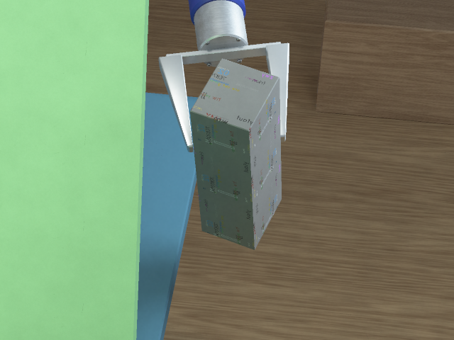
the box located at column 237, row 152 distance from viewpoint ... 1.41 m.
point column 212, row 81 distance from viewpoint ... 1.41 m.
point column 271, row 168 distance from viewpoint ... 1.49 m.
